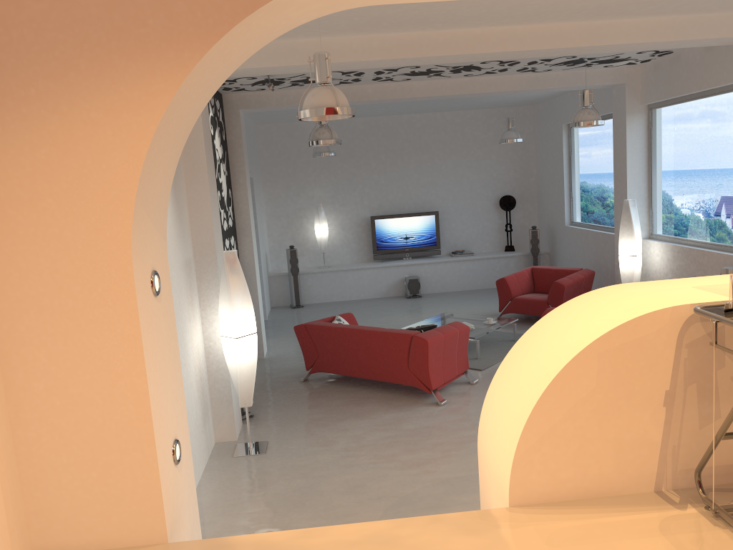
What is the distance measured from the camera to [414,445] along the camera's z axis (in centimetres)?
548

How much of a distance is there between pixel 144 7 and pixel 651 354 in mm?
2194

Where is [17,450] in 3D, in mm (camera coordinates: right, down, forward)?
(-1261, 635, 2293)

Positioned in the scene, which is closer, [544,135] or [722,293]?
[722,293]

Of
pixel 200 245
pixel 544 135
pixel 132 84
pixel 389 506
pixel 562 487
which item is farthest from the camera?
pixel 544 135

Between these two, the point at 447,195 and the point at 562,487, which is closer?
the point at 562,487

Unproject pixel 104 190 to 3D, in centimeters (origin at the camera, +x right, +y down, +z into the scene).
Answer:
(-90, -29, 218)

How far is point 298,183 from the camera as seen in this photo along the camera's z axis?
12.6 m

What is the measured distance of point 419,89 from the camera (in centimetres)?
826

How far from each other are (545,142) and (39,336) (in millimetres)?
11311

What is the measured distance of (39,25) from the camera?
2094mm

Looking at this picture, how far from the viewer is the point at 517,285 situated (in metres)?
9.64

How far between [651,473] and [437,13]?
12.1ft

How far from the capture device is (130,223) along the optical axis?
86.8 inches

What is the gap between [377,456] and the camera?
531 cm

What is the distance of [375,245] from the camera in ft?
41.3

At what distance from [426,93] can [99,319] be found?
6.76m

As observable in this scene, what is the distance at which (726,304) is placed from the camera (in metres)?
2.24

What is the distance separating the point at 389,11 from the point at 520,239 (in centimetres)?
894

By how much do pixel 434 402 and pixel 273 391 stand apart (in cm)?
190

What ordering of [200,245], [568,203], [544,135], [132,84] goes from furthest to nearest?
[544,135]
[568,203]
[200,245]
[132,84]

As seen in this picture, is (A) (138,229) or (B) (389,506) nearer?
(A) (138,229)

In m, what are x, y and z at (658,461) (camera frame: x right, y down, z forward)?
(1.13, 0.73, 2.47)
